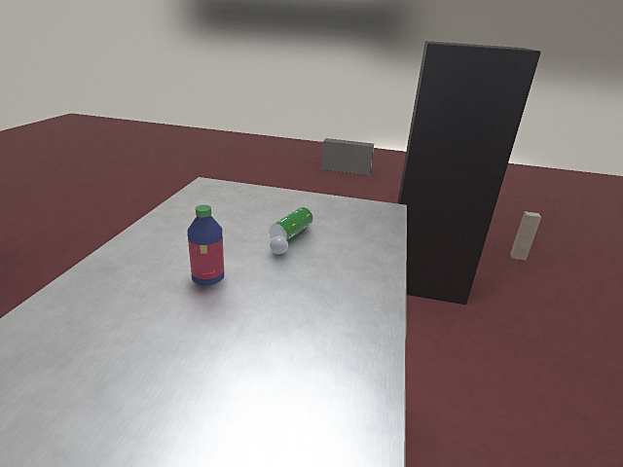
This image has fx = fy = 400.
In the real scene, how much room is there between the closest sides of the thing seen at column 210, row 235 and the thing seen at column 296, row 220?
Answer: 16.5 cm
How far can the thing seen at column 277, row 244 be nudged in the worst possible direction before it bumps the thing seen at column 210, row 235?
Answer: 12.4 cm
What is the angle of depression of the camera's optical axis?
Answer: 28°
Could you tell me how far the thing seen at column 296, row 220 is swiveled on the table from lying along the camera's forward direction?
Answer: 29°
